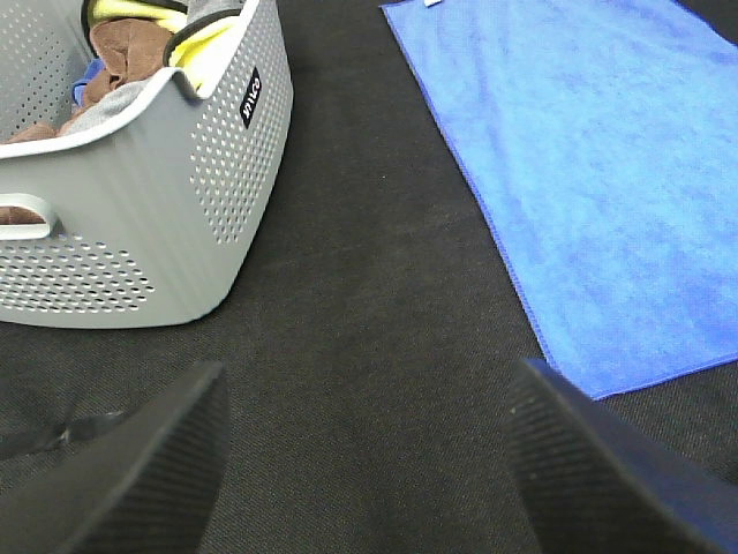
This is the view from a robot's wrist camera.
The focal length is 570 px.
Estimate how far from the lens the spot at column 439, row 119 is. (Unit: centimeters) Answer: 57.7 centimeters
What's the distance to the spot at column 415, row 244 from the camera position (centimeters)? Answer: 47.7 centimeters
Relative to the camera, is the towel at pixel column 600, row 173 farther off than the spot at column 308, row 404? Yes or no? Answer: yes
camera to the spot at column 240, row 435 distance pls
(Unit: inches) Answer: 15.2 inches
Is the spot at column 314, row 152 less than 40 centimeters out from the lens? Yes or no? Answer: no
